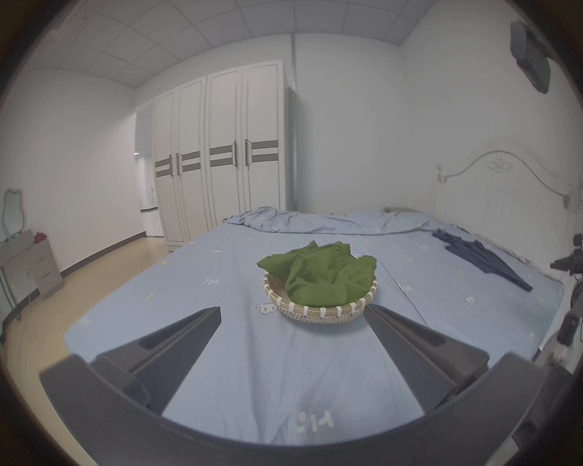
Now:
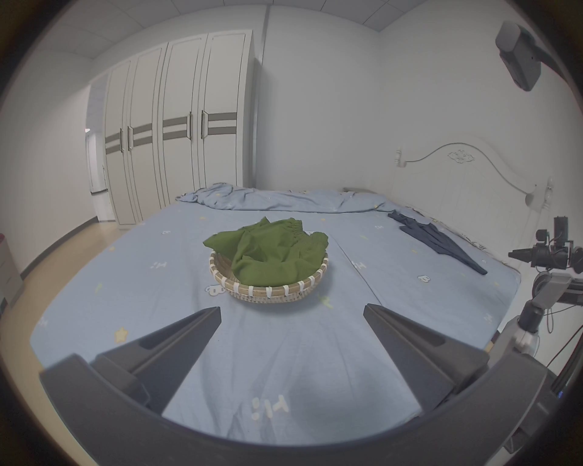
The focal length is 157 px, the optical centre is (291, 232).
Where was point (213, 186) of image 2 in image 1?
[258, 209]
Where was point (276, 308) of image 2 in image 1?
[325, 329]
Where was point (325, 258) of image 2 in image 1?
[374, 280]
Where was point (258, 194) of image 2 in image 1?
[302, 218]
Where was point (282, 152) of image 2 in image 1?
[322, 176]
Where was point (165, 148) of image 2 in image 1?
[213, 174]
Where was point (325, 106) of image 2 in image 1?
[359, 127]
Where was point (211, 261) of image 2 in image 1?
[265, 281]
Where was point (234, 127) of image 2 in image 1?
[276, 154]
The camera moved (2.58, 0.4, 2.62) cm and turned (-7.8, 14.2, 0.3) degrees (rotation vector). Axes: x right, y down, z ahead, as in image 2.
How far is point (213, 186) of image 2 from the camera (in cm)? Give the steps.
Same point in image 1: (258, 209)
Lens distortion: too large to triangulate
Estimated depth ≈ 99.6 cm
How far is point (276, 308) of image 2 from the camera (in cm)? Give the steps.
Same point in image 1: (325, 329)
Lens distortion: too large to triangulate
Estimated depth ≈ 30.2 cm
